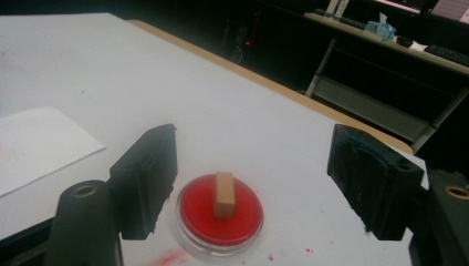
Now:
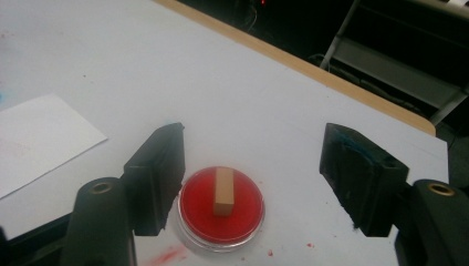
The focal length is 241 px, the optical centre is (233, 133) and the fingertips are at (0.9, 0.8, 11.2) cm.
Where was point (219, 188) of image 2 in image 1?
[220, 188]
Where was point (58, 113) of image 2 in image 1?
[55, 123]
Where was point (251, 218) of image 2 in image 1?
[251, 222]
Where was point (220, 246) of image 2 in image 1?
[221, 248]
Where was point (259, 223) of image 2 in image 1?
[259, 226]
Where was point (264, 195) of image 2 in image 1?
[262, 203]
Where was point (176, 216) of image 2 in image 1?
[175, 219]
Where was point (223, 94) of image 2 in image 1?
[218, 112]
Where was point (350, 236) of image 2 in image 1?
[346, 242]
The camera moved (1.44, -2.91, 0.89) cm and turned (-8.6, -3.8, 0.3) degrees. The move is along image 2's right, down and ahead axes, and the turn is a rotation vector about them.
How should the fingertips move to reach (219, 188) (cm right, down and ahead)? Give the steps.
Same point in image 1: (220, 188)
Lens distortion: small
Without the rotation = (220, 188) rotated by (8.6, 3.8, -0.3) degrees = (236, 151)
Disparity in y = 151 - 188 = -37 px
Pixels from centre = 151 - 133 = 18 px
Depth = (focal length * move down - pixels from centre * move ahead) / disparity = (241 * (-2.91) - 18 * 0.89) / (-37) = (-701.31 - 16.02) / (-37) = -717.33 / (-37) = 19.4 cm
Right of the camera = (x - centre x) * depth / focal length = (219 - 233) * 19.4 / 241 = -1.1 cm
Down from the camera = (y - centre y) * depth / focal length = (188 - 133) * 19.4 / 241 = 4.4 cm
From the fingertips = (right, down, depth) - fingertips = (-1.1, 4.4, 19.4) - (0.9, 0.8, 11.2) = (-2.0, 3.6, 8.2) cm
If I closed now, would that point be between the fingertips? no
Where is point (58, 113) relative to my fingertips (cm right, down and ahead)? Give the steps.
Same point in image 1: (55, 123)
Lens distortion: small
Without the rotation = (55, 123) rotated by (8.6, 3.8, -0.3) degrees = (76, 88)
Disparity in y = 88 - 113 = -25 px
Pixels from centre = 88 - 133 = -45 px
Depth = (focal length * move down - pixels from centre * move ahead) / disparity = (241 * (-2.91) - (-45) * 0.89) / (-25) = (-701.31 - (-40.05)) / (-25) = -661.26 / (-25) = 26.5 cm
Right of the camera ≈ -19.5 cm
Down from the camera ≈ -2.2 cm
From the fingertips = (right, down, depth) - fingertips = (-19.5, -2.2, 26.5) - (0.9, 0.8, 11.2) = (-20.4, -3.0, 15.3) cm
If I closed now, would that point be between the fingertips? no
